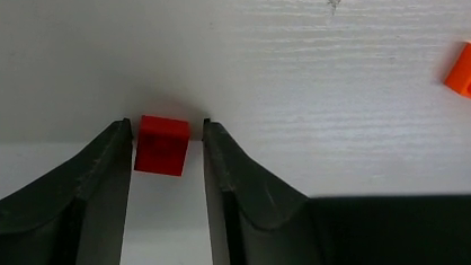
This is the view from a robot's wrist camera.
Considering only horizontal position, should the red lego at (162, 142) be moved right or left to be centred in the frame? Right.
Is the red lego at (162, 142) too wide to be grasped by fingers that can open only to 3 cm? Nope.
